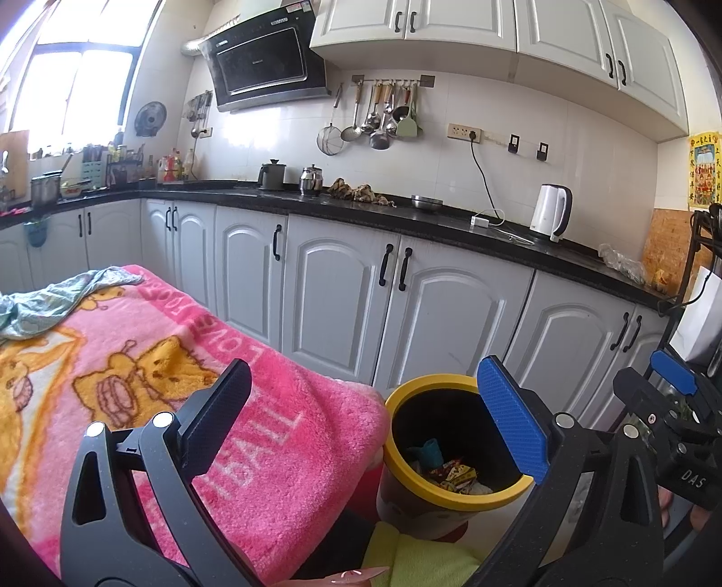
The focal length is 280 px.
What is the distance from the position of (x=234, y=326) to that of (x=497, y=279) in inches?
43.05

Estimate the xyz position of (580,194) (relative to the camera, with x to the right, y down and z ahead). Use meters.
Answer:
(1.019, -0.429, 0.937)

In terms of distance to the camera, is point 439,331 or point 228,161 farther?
point 228,161

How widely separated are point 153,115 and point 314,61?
1493 mm

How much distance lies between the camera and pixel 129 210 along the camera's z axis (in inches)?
48.04

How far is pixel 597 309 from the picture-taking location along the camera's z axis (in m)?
0.589

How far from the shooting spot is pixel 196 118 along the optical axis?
5.375ft

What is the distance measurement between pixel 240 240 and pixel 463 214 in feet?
3.129

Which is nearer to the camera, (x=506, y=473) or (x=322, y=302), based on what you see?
(x=506, y=473)

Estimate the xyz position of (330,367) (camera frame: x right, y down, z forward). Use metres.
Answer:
(-0.113, 0.301, 1.016)

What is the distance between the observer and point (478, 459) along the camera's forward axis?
1.462 feet

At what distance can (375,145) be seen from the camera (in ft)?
4.125

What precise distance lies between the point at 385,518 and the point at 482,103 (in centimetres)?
153.0

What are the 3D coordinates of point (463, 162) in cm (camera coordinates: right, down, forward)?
(46.9, -57.1, 112.4)

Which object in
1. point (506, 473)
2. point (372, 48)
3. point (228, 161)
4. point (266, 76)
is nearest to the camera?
point (506, 473)

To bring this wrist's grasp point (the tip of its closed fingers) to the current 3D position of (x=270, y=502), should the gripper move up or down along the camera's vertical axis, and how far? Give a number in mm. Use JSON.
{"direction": "down", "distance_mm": 154}

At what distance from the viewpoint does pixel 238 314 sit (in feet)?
3.763

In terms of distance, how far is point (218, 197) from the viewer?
3.268 feet

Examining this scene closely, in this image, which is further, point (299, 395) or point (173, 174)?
point (173, 174)

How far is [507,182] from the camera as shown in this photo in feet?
3.513

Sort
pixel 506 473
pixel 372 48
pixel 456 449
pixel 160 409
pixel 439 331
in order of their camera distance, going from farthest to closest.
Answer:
pixel 372 48, pixel 439 331, pixel 456 449, pixel 506 473, pixel 160 409

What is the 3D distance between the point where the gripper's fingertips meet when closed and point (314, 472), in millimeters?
174

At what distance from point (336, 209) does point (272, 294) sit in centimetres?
42.5

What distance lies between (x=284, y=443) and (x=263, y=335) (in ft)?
3.027

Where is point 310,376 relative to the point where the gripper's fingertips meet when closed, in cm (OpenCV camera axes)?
(-6.8, 8.7, 23.2)

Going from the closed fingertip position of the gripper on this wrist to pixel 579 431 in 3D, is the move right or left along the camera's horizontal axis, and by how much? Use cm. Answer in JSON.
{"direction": "right", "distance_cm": 6.5}

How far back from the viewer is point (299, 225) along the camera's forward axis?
0.894 meters
